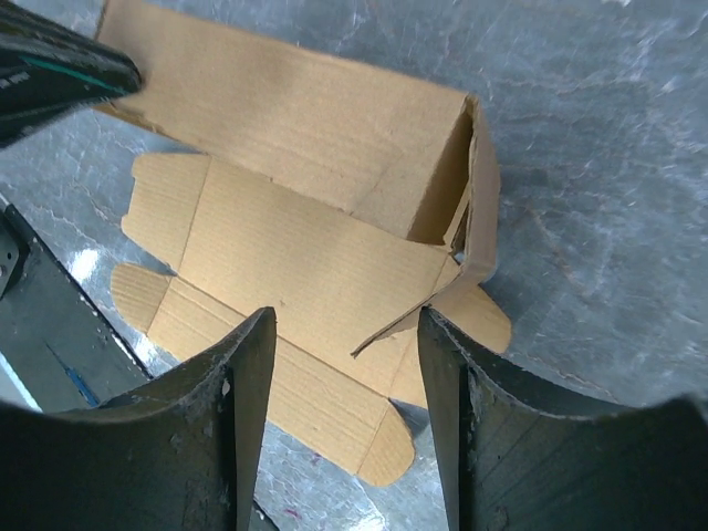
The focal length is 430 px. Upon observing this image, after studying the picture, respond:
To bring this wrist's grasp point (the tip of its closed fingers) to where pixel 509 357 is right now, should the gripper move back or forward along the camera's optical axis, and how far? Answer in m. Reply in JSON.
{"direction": "forward", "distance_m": 0.071}

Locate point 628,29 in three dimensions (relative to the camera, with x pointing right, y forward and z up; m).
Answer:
(0.123, 0.191, 0.106)

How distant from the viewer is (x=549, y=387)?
0.081 meters

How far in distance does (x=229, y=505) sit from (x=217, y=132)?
0.136 meters

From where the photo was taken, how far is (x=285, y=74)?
0.524 ft

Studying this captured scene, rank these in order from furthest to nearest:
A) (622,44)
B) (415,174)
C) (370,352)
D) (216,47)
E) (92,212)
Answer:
(92,212), (370,352), (622,44), (216,47), (415,174)

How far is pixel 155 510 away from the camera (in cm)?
6.3

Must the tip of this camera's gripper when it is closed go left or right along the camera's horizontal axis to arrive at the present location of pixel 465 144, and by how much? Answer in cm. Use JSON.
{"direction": "right", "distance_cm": 4.0}

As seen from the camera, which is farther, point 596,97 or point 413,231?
point 596,97

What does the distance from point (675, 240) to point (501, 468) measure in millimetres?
174

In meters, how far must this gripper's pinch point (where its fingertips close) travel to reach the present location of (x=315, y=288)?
0.112

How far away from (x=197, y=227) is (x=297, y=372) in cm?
12.0

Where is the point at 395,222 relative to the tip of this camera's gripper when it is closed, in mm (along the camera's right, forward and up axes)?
(17, -6, 32)

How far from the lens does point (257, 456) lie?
0.386ft

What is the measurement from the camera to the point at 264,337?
0.423ft

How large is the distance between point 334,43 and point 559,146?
0.450ft

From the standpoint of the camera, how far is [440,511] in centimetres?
23.9

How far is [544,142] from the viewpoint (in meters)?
0.207

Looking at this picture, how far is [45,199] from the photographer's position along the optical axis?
0.363m

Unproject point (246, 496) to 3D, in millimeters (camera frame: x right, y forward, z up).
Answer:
(-26, 105, -56)

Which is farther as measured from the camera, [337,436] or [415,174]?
[337,436]

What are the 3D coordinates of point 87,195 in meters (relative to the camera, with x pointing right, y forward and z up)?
(-0.210, 0.341, 0.056)

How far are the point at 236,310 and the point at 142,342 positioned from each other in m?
0.097

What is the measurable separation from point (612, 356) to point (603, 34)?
0.148m

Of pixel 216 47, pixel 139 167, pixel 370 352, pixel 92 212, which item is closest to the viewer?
pixel 216 47

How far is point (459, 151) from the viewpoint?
142mm

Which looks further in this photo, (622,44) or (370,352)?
(370,352)
